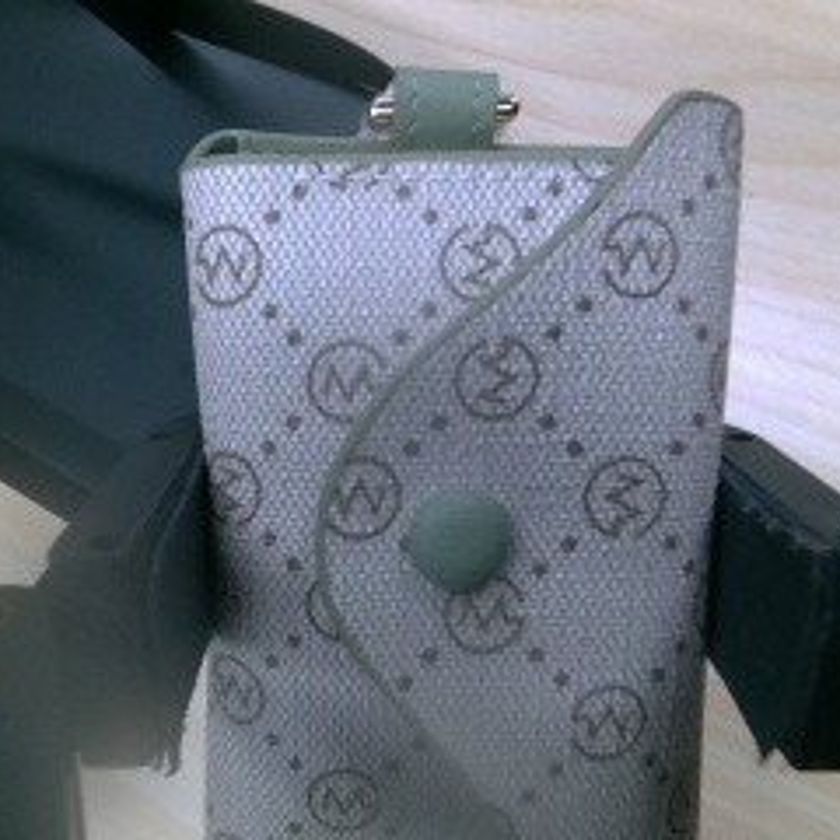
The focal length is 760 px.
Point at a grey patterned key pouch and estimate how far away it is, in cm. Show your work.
Position in the image: (460, 288)
Edges: (208, 454), (719, 454)
Span in the image = 719 - 208 = 511 px
True span ≈ 5.3 cm
Distance = focal length * true span / span in the image = 760 * 5.3 / 511 = 7.9 cm
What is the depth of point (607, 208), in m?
0.072
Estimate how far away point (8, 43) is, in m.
0.264
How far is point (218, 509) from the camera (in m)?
0.083
